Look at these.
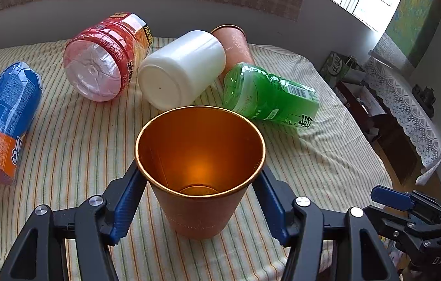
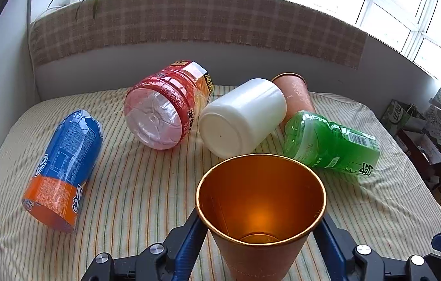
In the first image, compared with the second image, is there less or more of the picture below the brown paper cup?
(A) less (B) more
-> (B) more
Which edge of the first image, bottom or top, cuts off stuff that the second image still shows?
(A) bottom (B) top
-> (B) top
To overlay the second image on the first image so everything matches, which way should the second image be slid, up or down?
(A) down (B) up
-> (B) up
